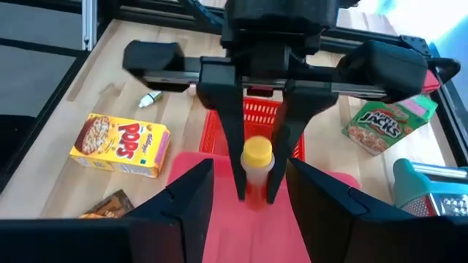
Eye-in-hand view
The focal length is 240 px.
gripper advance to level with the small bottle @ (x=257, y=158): 20mm
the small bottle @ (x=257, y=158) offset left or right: 3mm to the right
